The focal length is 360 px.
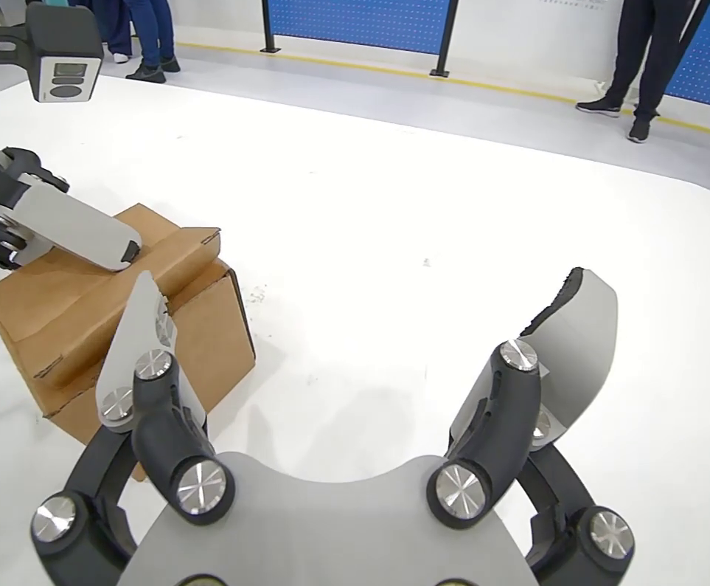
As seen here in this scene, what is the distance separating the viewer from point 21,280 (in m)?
0.147

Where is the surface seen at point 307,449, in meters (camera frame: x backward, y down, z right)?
(-0.191, 0.080, -0.027)

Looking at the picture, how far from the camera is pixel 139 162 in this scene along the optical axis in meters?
0.355

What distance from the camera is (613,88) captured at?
2032 mm

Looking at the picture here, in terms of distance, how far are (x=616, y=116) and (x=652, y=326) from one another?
277.8 cm

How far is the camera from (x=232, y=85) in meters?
2.235

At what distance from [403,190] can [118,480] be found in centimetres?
30.9

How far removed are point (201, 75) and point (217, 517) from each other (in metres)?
3.001

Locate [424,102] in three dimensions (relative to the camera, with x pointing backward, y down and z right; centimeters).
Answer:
(-221.0, -123.7, 42.6)

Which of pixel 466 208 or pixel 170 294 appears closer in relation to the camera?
pixel 170 294

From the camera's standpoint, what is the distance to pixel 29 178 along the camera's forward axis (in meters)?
0.138

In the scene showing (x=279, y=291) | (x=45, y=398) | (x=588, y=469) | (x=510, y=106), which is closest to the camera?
(x=45, y=398)

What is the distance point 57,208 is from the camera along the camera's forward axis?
0.139 m

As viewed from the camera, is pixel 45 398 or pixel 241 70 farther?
pixel 241 70

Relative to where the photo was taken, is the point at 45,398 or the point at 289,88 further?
the point at 289,88

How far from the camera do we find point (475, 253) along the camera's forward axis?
288 millimetres

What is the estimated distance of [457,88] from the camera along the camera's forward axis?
240.3 centimetres

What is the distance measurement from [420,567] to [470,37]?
10.115ft

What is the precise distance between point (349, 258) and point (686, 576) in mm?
250

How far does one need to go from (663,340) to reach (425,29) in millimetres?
2904

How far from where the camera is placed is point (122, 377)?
8.7cm

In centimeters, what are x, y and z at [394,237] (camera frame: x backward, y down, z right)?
(-29.6, -4.4, 2.8)

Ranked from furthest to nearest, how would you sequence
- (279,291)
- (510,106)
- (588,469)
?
(510,106), (279,291), (588,469)
